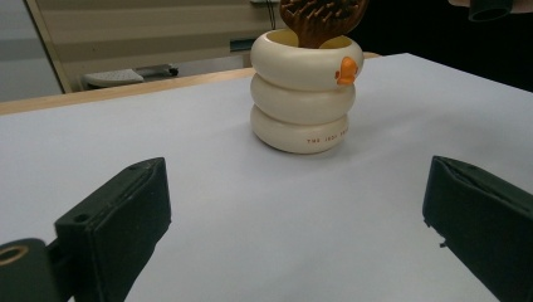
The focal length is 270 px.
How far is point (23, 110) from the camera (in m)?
0.362
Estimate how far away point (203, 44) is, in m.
1.399
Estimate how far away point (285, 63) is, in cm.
22.2
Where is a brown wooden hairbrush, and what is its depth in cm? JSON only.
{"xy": [321, 19], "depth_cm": 23.7}
